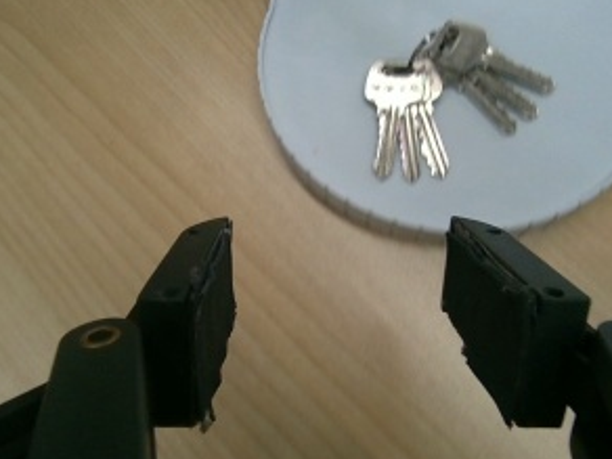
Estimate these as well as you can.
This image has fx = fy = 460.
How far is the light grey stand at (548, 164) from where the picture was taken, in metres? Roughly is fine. That's 0.18 metres.
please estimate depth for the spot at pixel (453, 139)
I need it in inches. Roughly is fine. Maybe 7 inches.
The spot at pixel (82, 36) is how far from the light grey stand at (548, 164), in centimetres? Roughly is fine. That's roughly 23 centimetres.
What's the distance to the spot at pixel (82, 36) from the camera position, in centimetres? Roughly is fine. I'd say 24 centimetres.
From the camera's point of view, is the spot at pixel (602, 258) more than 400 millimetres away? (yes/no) no
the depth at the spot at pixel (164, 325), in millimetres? Somewhere near 70 millimetres.
